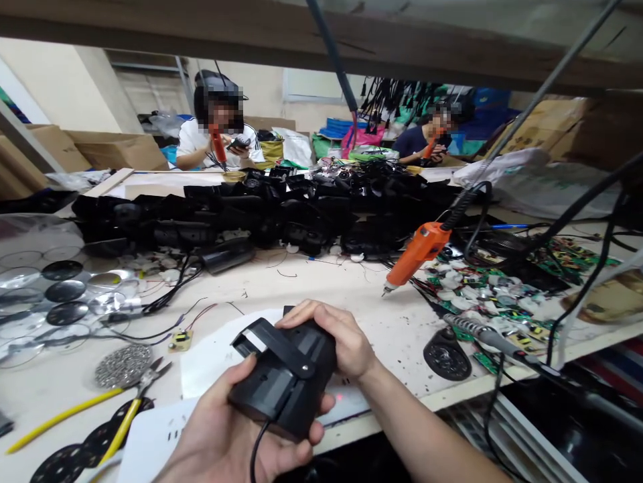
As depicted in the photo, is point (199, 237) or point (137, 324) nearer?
point (137, 324)

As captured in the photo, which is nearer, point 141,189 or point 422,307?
point 422,307

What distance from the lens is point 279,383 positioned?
0.179m

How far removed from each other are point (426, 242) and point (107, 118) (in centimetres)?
184.8

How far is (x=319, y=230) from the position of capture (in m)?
0.566

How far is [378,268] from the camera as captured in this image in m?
0.531

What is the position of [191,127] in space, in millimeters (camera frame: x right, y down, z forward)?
(-668, -774, 1042)

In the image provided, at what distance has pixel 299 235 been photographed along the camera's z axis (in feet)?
1.845

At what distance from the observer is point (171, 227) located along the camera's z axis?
45.2 cm

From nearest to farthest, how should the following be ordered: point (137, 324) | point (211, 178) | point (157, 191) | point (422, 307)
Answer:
point (137, 324), point (422, 307), point (157, 191), point (211, 178)

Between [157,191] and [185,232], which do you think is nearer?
[185,232]

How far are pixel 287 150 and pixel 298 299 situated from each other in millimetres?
2681

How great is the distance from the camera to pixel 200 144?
1.065 meters

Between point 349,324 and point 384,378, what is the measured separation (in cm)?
7.8

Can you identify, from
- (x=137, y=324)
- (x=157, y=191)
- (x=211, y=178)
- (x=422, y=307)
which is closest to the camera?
(x=137, y=324)

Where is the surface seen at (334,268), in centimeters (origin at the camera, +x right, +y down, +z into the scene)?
(3.0, 8.8, 51.9)

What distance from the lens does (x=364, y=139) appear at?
2269 millimetres

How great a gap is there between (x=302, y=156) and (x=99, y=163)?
81.00 inches

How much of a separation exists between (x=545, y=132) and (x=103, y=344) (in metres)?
1.904

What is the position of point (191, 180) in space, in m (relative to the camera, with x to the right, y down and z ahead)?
(-0.562, -0.351, 0.880)

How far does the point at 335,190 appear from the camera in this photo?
80.1 cm

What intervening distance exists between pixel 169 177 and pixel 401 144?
1516mm

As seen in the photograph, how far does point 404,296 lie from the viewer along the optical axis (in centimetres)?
46.6
